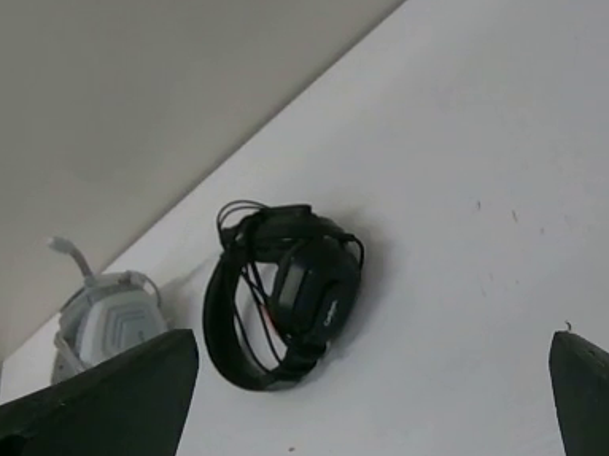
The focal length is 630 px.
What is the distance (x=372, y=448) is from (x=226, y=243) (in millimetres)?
254

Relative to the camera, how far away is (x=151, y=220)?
86.9 centimetres

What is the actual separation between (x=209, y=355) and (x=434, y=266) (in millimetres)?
284

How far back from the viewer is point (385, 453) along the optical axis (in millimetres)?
464

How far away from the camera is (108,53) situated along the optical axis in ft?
2.222

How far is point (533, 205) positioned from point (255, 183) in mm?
364

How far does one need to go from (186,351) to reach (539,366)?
32.0cm

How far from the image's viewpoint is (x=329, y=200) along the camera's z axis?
24.87 inches

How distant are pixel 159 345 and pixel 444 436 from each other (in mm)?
348

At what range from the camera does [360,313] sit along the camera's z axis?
0.540 meters

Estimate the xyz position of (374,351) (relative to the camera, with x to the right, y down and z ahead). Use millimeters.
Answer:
(58, 103, 512)

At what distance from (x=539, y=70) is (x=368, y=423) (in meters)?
0.323

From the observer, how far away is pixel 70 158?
0.770m

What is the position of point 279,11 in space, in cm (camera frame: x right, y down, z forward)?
(-2.4, -22.4, 67.2)

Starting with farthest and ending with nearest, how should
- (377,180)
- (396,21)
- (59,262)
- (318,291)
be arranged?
(59,262)
(396,21)
(377,180)
(318,291)

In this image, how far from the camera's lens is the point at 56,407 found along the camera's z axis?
10.0 cm

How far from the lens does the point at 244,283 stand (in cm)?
66.9

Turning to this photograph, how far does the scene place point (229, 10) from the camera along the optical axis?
0.663m

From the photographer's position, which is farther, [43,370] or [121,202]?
[43,370]

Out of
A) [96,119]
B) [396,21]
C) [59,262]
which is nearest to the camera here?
[396,21]

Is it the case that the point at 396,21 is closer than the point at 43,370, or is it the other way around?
the point at 396,21

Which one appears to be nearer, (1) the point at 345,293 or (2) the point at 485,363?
(2) the point at 485,363

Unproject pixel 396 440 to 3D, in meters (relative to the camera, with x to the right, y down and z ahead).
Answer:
(0.070, 0.162, 0.461)
